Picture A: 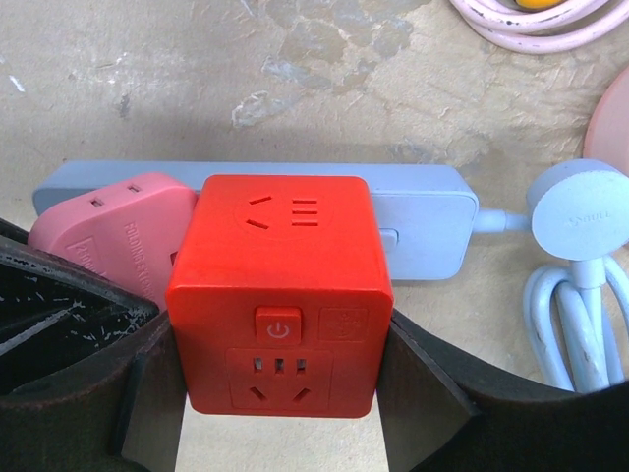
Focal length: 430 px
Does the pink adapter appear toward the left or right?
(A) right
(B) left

B

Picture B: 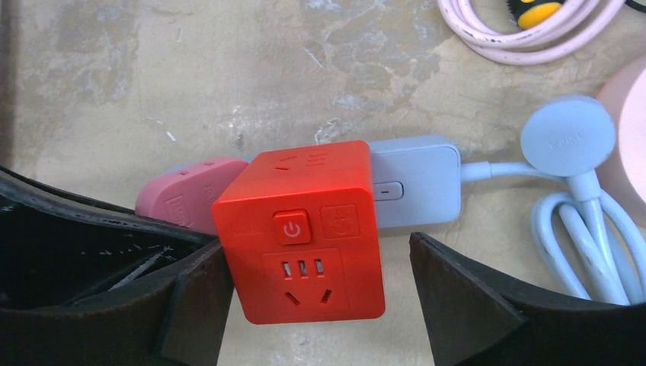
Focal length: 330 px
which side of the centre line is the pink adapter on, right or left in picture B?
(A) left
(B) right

B

